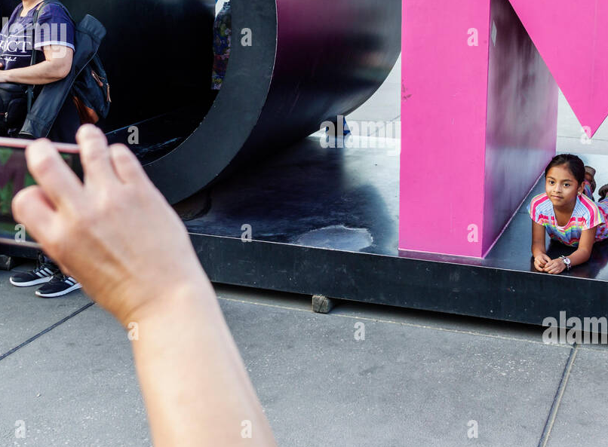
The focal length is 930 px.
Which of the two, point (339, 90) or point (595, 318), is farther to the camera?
point (339, 90)

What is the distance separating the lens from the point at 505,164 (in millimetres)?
4833

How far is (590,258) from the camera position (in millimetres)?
4313

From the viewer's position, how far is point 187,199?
538 centimetres

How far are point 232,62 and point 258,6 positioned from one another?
12.9 inches

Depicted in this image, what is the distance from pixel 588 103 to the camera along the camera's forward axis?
4.05 meters

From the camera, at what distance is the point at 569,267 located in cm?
418

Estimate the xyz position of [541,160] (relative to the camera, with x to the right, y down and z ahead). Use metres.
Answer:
(1.58, -0.41, 6.09)

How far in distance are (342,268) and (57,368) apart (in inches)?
53.5

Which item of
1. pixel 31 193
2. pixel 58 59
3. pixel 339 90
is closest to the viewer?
pixel 31 193

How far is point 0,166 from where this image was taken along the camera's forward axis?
1.05 metres

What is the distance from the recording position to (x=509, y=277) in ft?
13.7

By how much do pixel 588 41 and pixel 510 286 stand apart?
1.15m

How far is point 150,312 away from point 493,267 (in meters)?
3.46

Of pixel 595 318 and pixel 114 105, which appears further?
pixel 114 105

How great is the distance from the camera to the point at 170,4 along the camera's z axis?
280 inches

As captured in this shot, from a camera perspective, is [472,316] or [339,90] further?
[339,90]

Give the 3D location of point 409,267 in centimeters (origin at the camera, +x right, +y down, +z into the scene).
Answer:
(49, 21, 436)

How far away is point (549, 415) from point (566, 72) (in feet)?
5.03

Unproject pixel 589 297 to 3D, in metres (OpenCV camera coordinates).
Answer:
(1.25, 0.33, 4.04)

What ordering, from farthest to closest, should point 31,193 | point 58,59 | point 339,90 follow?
point 339,90, point 58,59, point 31,193

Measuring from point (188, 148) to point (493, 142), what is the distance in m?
1.56

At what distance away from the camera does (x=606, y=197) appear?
503cm
